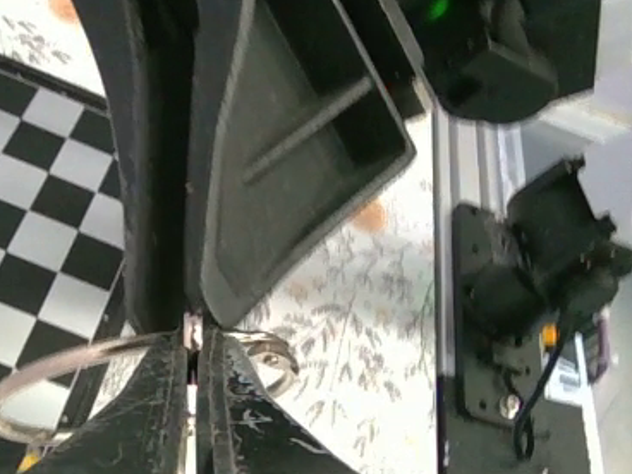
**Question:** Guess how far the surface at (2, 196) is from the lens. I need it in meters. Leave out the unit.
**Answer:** 0.467

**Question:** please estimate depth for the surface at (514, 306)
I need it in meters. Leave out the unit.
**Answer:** 0.562

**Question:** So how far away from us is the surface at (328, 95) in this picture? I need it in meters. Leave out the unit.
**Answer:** 0.196

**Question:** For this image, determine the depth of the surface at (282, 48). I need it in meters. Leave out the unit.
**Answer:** 0.192

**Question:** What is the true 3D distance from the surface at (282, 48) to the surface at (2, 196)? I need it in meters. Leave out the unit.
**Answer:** 0.339

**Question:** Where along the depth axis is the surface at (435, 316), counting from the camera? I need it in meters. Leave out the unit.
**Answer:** 0.589

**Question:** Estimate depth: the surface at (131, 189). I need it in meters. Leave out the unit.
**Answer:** 0.174

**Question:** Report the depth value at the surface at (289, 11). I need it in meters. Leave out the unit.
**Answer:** 0.191

